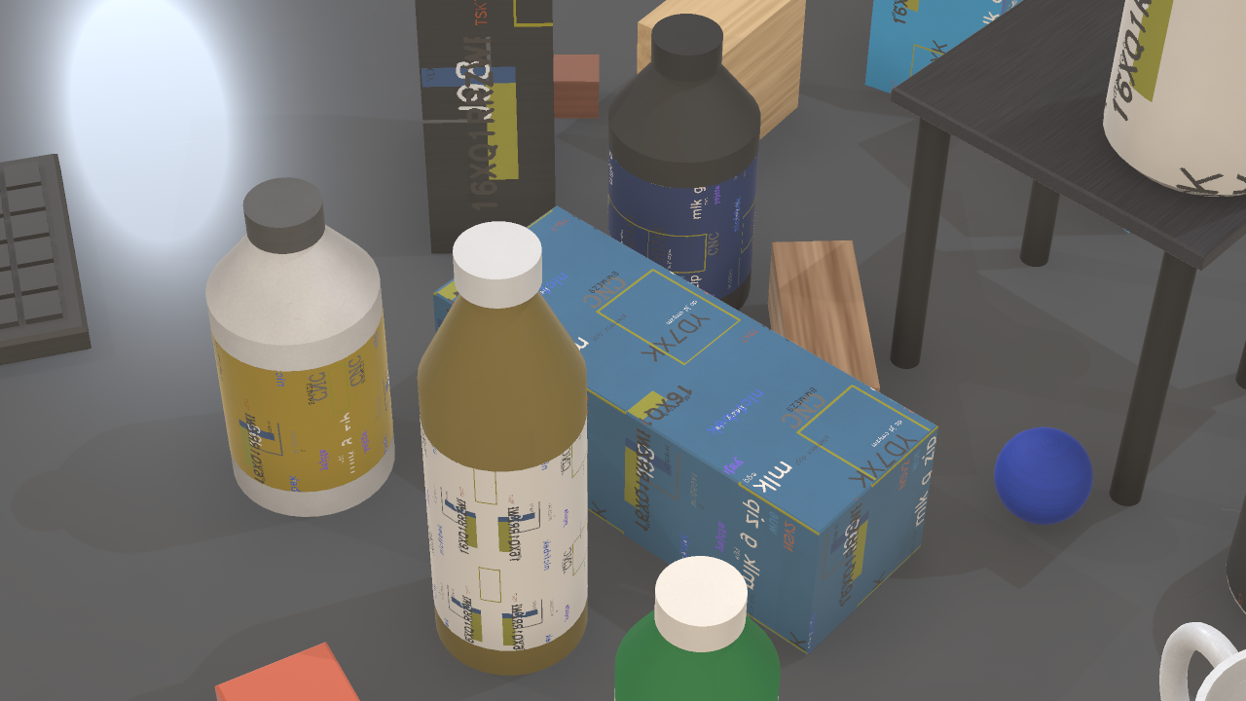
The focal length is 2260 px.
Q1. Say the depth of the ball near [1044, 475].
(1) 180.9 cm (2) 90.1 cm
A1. 2

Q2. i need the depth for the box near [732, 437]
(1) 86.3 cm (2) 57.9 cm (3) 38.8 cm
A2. 1

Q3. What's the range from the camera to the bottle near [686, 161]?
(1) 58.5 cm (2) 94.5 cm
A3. 2

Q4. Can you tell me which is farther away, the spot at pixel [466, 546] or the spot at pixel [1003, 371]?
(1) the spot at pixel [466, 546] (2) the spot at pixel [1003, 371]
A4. 2

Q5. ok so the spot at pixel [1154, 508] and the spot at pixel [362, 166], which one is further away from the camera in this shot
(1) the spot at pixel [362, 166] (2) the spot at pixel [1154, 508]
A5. 1

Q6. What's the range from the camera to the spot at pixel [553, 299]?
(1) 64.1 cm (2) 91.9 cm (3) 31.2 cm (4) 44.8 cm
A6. 2

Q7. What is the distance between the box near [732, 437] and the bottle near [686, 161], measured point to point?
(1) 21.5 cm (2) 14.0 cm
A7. 2

